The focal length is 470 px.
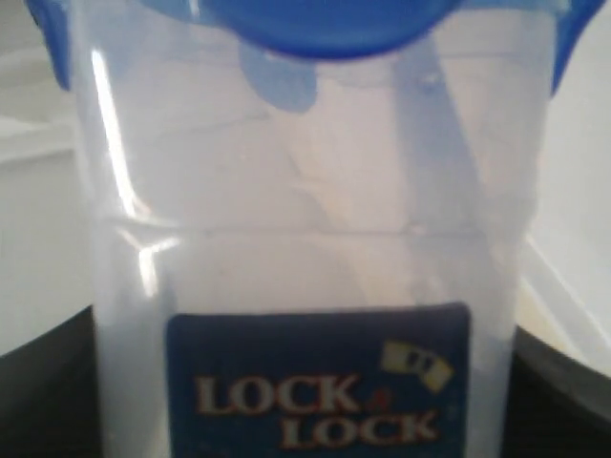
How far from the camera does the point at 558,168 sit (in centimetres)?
21.3

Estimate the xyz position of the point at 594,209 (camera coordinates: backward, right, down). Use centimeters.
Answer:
(-20.2, 12.3, 0.1)

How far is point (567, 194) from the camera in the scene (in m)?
0.212

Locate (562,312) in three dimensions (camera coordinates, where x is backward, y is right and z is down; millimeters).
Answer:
(-232, 127, 51)

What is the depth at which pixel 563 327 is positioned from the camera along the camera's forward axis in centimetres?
23.4

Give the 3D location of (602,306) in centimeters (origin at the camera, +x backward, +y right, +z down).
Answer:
(-21.1, 13.3, 4.4)

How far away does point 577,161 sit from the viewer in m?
0.203

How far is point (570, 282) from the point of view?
0.739 ft

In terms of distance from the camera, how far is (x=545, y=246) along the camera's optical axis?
233 millimetres

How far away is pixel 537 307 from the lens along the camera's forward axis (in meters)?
0.248

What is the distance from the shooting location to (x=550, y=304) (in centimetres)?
23.9

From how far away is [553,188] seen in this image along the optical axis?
0.719 ft
